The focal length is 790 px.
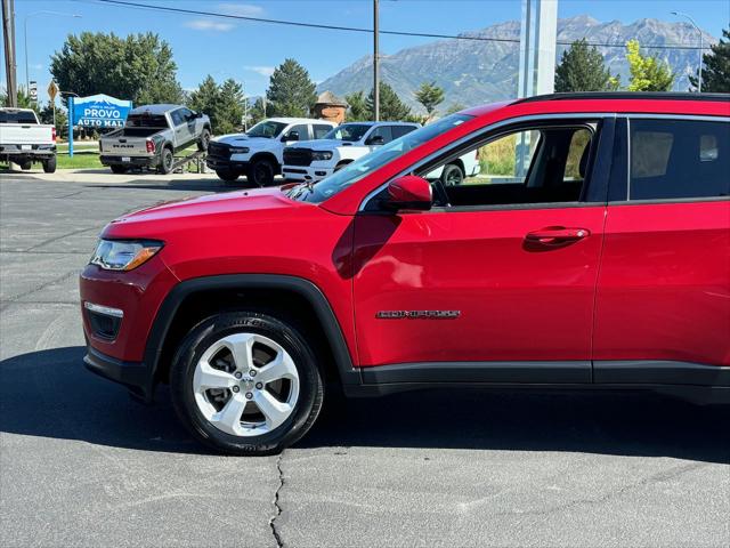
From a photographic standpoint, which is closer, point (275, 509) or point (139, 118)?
point (275, 509)

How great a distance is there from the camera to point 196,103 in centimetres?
5919

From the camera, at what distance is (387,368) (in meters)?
4.00

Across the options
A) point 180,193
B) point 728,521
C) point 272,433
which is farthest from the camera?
point 180,193

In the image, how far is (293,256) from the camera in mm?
3896

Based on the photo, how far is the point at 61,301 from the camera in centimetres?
771

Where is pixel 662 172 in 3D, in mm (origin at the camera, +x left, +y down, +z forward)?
(-1494, -508, 3969)

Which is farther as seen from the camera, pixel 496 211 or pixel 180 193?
pixel 180 193

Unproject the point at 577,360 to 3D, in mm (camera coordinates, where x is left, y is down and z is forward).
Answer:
(-1066, 431, 3953)

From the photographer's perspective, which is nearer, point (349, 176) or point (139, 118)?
point (349, 176)

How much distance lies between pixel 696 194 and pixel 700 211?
11 centimetres

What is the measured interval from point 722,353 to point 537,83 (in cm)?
1395

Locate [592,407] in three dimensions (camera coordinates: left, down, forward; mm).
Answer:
(-1442, 842, 5000)

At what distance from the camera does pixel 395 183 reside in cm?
384

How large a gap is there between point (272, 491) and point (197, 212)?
4.87ft

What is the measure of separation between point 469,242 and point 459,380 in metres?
0.72

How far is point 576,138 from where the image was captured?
4328 millimetres

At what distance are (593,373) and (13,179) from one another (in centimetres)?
2387

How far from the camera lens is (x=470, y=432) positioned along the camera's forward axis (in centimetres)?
452

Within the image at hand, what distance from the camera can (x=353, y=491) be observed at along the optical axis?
375cm

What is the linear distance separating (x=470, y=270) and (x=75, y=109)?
1719 inches

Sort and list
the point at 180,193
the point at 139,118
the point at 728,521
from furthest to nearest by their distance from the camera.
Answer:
the point at 139,118
the point at 180,193
the point at 728,521

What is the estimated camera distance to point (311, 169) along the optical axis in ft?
62.6
